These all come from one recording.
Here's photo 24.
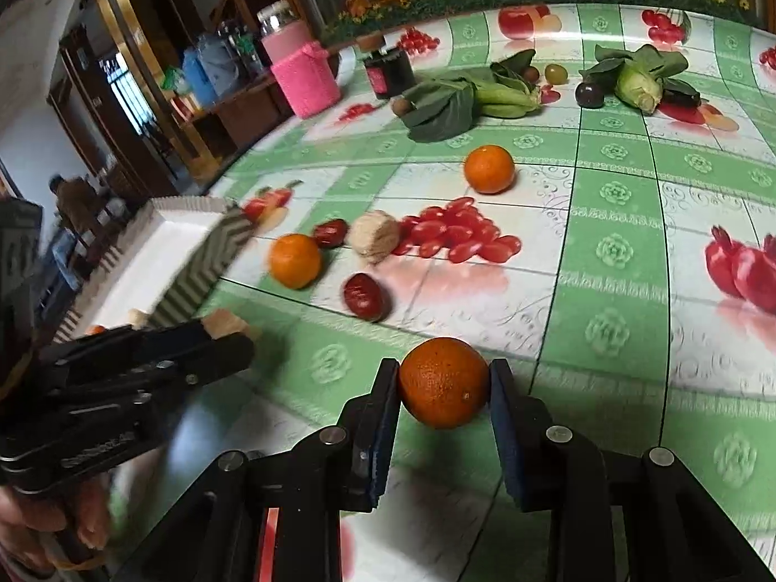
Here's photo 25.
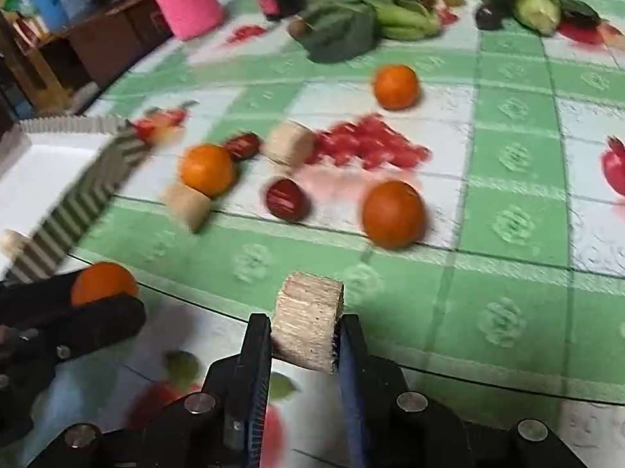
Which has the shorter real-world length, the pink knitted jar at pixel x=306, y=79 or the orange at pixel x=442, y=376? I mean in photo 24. orange
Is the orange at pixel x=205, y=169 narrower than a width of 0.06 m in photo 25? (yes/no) Yes
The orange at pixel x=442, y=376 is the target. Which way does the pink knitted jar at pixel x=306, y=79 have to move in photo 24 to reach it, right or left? right
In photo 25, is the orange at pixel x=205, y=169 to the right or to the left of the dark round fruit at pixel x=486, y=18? left
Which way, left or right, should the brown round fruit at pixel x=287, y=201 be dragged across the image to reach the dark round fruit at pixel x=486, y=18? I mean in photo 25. right
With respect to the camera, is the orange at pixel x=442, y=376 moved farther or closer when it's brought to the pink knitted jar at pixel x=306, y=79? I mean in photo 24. farther
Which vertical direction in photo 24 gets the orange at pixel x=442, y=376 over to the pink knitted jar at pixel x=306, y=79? up
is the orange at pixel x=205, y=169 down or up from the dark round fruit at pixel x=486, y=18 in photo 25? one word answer down
